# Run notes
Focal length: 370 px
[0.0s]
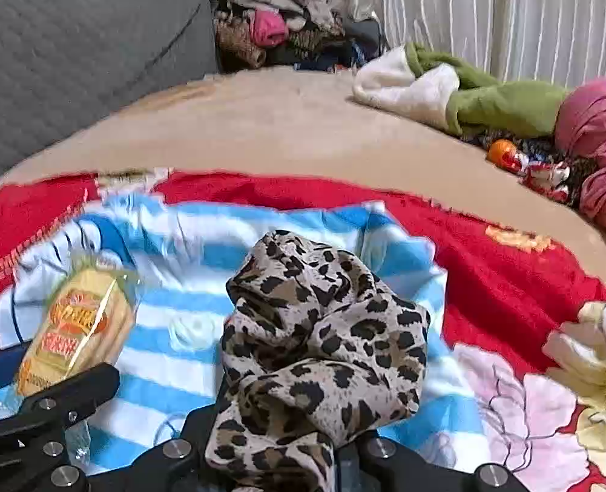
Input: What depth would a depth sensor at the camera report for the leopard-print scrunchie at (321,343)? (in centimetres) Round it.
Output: Along the camera's viewing axis, the leopard-print scrunchie at (321,343) is 9 cm out.
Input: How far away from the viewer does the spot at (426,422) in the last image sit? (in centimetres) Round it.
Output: The estimated depth of the spot at (426,422) in the last image from the camera is 16 cm.
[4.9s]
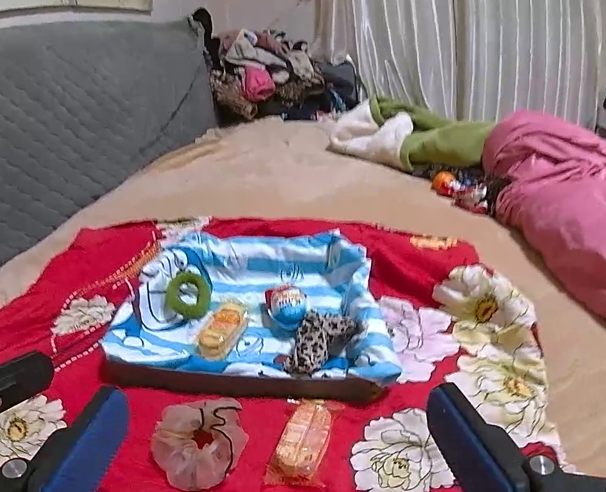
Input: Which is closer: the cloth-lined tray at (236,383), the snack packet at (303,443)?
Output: Looking at the cloth-lined tray at (236,383) and the snack packet at (303,443), the camera sits closer to the snack packet.
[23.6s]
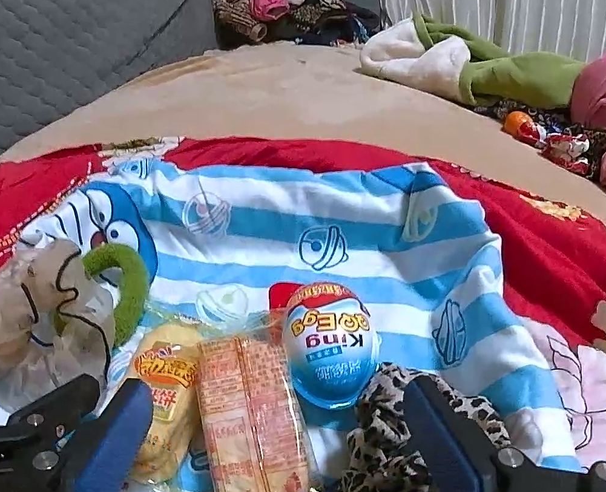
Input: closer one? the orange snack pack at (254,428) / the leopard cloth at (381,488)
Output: Of the orange snack pack at (254,428) and the leopard cloth at (381,488), the lower depth value goes to the leopard cloth.
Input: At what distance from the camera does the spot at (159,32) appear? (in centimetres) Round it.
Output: The range from the camera to the spot at (159,32) is 103 cm.
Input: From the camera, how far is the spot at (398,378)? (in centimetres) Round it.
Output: In this image, the depth of the spot at (398,378) is roughly 15 cm.
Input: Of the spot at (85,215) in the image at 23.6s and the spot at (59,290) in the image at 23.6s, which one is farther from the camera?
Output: Of the spot at (59,290) in the image at 23.6s and the spot at (85,215) in the image at 23.6s, the more distant from the viewpoint is the spot at (85,215) in the image at 23.6s.
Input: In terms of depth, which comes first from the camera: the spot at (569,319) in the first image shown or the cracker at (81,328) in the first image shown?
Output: Comparing how far the spot at (569,319) in the first image shown and the cracker at (81,328) in the first image shown are from the camera, the nearer is the cracker at (81,328) in the first image shown.
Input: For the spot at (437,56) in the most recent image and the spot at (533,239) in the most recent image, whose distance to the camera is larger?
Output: For the spot at (437,56) in the most recent image versus the spot at (533,239) in the most recent image, the deeper object is the spot at (437,56) in the most recent image.
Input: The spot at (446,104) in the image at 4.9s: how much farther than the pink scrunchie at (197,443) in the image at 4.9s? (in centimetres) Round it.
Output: Compared with the pink scrunchie at (197,443) in the image at 4.9s, the spot at (446,104) in the image at 4.9s is farther from the lens by 210 cm.
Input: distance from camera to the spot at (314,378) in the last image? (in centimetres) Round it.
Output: Seen from the camera, the spot at (314,378) in the last image lies at a depth of 16 cm.
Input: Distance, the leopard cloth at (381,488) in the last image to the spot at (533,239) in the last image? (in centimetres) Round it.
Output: Between the leopard cloth at (381,488) in the last image and the spot at (533,239) in the last image, the distance is 22 cm.
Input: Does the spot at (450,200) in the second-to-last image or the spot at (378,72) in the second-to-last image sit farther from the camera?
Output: Of the spot at (450,200) in the second-to-last image and the spot at (378,72) in the second-to-last image, the one sitting further away is the spot at (378,72) in the second-to-last image.
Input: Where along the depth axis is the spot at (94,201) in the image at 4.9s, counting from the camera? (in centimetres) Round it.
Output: The image puts the spot at (94,201) in the image at 4.9s at a depth of 99 cm.
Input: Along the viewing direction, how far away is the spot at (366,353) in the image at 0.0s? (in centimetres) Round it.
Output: The spot at (366,353) in the image at 0.0s lies at roughly 9 cm from the camera.
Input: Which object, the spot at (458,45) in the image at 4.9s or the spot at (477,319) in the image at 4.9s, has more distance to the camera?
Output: Between the spot at (458,45) in the image at 4.9s and the spot at (477,319) in the image at 4.9s, the one lying at greater depth is the spot at (458,45) in the image at 4.9s.
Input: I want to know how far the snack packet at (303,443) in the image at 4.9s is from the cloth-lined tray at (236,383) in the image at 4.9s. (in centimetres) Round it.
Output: The direct distance between the snack packet at (303,443) in the image at 4.9s and the cloth-lined tray at (236,383) in the image at 4.9s works out to 11 cm.
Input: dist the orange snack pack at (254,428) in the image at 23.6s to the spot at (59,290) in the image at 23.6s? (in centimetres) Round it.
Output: The spot at (59,290) in the image at 23.6s lies at a distance from the orange snack pack at (254,428) in the image at 23.6s of about 11 cm.
